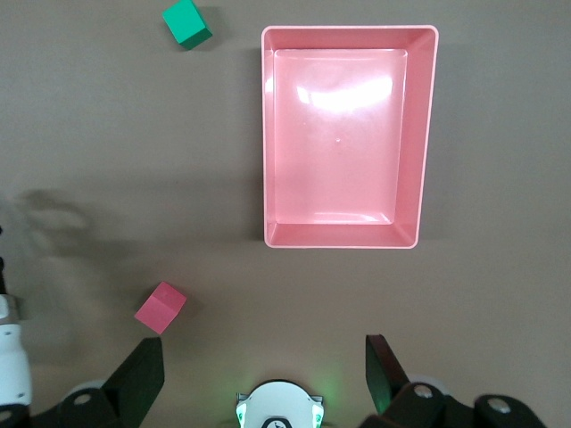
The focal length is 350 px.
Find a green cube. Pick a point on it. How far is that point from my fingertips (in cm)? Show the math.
Where the fingertips would meet: pixel (264, 341), depth ≈ 16.4 cm
Green cube: pixel (186, 23), depth ≈ 51.2 cm
Forward = object depth - fingertip depth = 51.2 - 16.4 = 34.8 cm
Right of the fingertips ≈ -14.0 cm
Down from the fingertips ≈ -34.7 cm
Straight-line distance = √(forward² + right² + down²) = √(34.8² + (-14.0)² + (-34.7)²) = 51.1 cm
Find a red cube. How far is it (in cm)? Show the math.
Position in the image: (161, 308)
Opposite edges: (148, 297), (174, 318)
Span in pixels = √((174 - 148)² + (318 - 297)²) = 33 px
Real span ≈ 6.2 cm
Distance = focal length × real span / span in pixels = 350 × 6.2 / 33 = 65.8 cm
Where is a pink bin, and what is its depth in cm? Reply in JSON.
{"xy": [338, 237], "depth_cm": 58.4}
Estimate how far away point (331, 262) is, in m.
0.663
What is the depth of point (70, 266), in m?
0.682
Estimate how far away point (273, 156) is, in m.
0.601
